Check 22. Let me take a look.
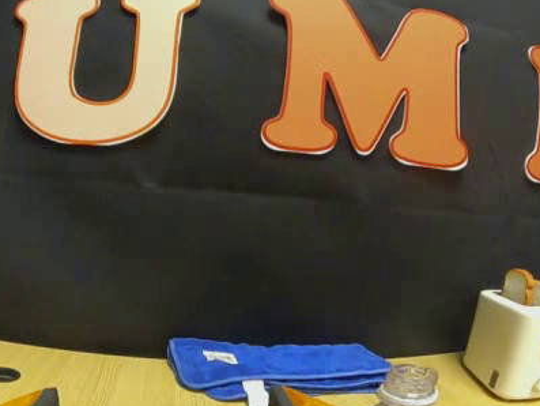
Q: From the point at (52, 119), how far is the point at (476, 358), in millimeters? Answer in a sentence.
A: The actual distance between the point at (52, 119) and the point at (476, 358) is close to 850 mm.
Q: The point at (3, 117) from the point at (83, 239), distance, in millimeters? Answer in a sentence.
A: The 3D distance between the point at (3, 117) and the point at (83, 239) comes to 261 mm.
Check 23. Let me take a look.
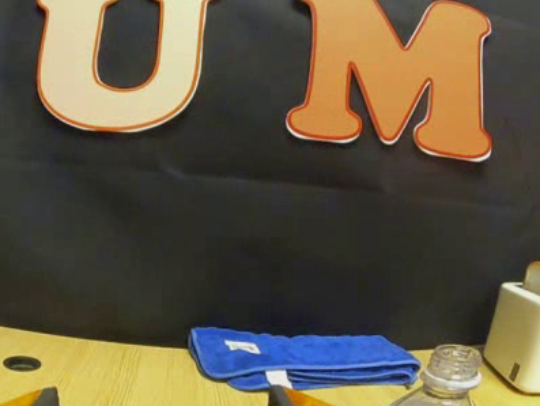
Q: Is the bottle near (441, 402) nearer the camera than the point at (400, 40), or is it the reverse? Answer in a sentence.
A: Comparing how far the bottle near (441, 402) and the point at (400, 40) are from the camera, the nearer is the bottle near (441, 402).
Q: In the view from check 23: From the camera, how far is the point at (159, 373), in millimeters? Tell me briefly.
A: The depth of the point at (159, 373) is 574 mm.
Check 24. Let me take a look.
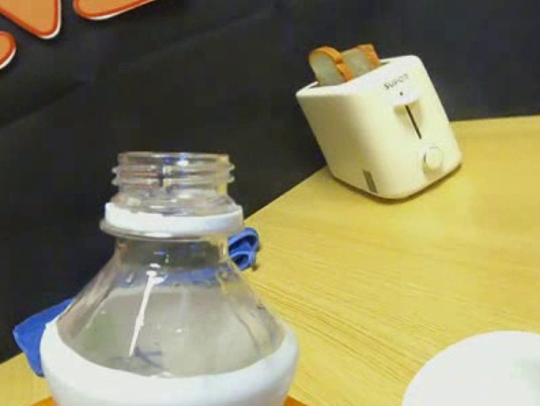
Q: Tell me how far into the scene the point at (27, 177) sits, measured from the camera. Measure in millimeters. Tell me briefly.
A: The depth at the point at (27, 177) is 496 mm.
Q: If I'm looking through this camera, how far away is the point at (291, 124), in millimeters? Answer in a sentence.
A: The range from the camera to the point at (291, 124) is 677 mm.
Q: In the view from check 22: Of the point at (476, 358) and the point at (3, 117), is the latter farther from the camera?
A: no
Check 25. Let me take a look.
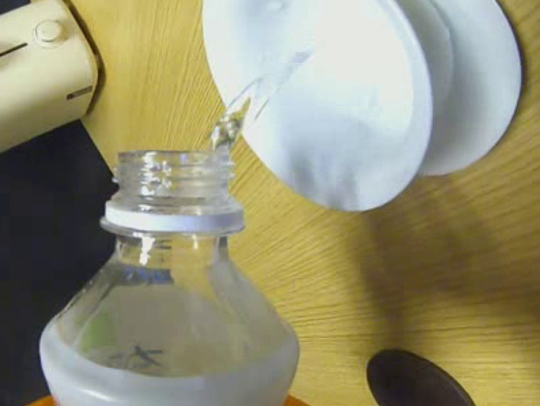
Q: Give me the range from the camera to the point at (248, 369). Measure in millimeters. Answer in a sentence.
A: The point at (248, 369) appears at a camera distance of 84 mm.
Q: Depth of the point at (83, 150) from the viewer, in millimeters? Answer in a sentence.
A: The camera sees the point at (83, 150) at a depth of 592 mm.
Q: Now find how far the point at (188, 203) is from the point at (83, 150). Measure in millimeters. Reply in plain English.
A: Straight-line distance, the point at (83, 150) to the point at (188, 203): 568 mm.
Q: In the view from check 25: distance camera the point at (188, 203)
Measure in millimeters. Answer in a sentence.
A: The picture puts the point at (188, 203) at a depth of 92 mm.
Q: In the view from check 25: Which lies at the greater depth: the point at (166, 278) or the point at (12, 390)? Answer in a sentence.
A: Out of the point at (166, 278) and the point at (12, 390), the one further from the camera is the point at (12, 390).
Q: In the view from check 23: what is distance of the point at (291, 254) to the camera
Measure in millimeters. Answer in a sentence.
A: The distance from the camera to the point at (291, 254) comes out to 673 mm.
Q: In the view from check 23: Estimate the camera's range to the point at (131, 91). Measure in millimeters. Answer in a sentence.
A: Along the camera's viewing axis, the point at (131, 91) is 621 mm out.
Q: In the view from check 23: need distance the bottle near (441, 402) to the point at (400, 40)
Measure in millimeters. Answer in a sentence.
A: The point at (400, 40) lies at a distance from the bottle near (441, 402) of about 664 mm.
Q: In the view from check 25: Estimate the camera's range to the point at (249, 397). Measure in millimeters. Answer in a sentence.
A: The range from the camera to the point at (249, 397) is 83 mm.
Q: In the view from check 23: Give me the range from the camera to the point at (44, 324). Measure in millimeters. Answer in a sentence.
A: The distance between the lens and the point at (44, 324) is 611 mm.
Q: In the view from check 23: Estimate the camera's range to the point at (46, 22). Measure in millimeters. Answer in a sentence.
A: Looking through the camera, the point at (46, 22) is about 593 mm away.
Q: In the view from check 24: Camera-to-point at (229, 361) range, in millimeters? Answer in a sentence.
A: Along the camera's viewing axis, the point at (229, 361) is 84 mm out.
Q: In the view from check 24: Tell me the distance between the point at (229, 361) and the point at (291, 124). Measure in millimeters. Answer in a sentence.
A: The straight-line distance between the point at (229, 361) and the point at (291, 124) is 620 mm.
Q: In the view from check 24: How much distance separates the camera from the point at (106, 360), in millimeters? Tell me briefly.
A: The point at (106, 360) is at a depth of 77 mm.
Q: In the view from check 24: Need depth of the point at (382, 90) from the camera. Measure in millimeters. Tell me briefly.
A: The depth at the point at (382, 90) is 501 mm.
